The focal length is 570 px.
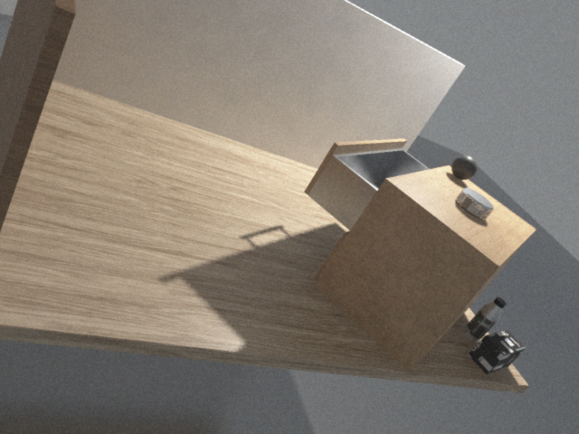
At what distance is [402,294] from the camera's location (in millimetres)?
1228

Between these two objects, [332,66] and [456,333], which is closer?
[456,333]

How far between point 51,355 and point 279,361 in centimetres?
97.6

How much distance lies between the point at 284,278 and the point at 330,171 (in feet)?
0.875

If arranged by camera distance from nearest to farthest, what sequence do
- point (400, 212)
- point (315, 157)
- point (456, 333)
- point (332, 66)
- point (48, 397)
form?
1. point (400, 212)
2. point (456, 333)
3. point (48, 397)
4. point (332, 66)
5. point (315, 157)

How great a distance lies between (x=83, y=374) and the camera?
173.0 centimetres

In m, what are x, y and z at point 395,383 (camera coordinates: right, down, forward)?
(0.470, 0.738, 2.507)

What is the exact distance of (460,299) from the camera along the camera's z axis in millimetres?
1163

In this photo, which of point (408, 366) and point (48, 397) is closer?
point (408, 366)

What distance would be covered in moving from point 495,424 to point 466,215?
175.4cm

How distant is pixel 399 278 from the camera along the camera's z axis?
1227 millimetres

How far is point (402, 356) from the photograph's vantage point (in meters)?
1.248

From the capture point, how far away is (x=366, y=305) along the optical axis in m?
1.277

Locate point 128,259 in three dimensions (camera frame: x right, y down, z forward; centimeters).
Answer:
(-30.6, 8.0, 108.0)

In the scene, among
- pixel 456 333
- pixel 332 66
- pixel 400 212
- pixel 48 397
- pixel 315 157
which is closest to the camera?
pixel 400 212

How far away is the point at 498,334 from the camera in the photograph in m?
1.452

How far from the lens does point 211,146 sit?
1.699 meters

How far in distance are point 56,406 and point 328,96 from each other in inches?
48.78

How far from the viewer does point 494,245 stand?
1.211 meters

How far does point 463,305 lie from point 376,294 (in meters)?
0.191

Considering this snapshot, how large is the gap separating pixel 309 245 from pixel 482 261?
49.6 centimetres

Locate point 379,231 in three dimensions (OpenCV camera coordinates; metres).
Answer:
(0.196, 0.031, 1.236)
